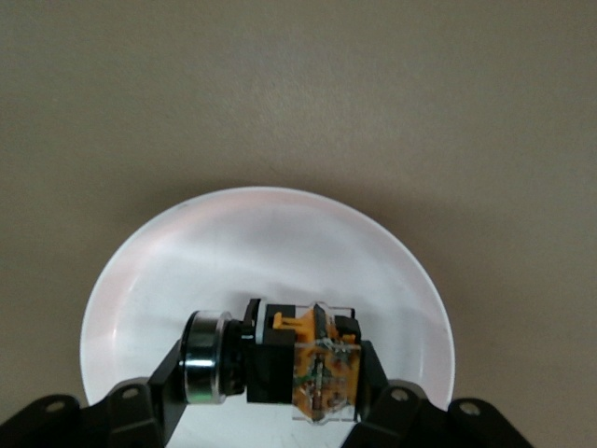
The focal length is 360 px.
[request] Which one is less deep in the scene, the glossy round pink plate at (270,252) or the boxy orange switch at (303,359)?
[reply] the boxy orange switch
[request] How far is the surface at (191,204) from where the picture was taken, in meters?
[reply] 0.164 m
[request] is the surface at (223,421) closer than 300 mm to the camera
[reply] yes
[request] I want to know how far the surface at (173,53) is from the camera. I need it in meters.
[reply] 0.172 m
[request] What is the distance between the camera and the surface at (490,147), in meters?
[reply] 0.173 m
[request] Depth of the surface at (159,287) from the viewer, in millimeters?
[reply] 189 mm
